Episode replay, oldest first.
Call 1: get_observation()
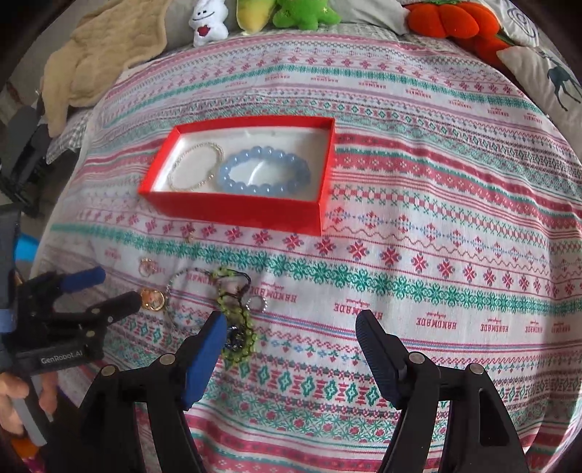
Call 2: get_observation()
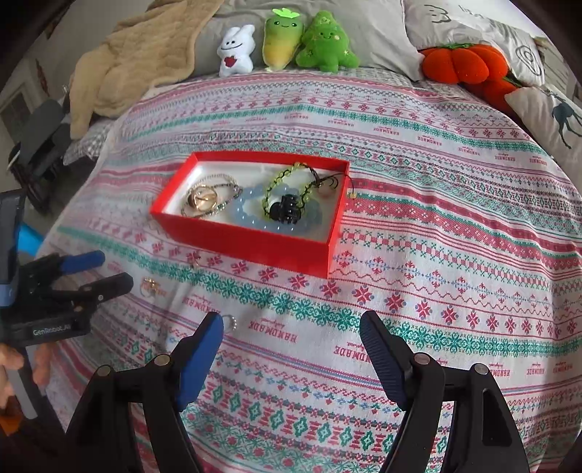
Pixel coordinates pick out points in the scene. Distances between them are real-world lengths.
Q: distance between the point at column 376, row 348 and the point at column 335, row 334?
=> 3.1 in
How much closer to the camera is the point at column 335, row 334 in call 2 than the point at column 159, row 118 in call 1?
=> 3.9 in
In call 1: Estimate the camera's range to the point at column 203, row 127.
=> 7.9 in
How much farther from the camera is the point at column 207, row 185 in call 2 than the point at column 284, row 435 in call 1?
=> 3.5 in
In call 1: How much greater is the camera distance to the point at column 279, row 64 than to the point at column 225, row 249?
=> 2.3 in
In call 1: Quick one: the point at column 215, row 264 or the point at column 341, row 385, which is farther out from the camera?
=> the point at column 215, row 264
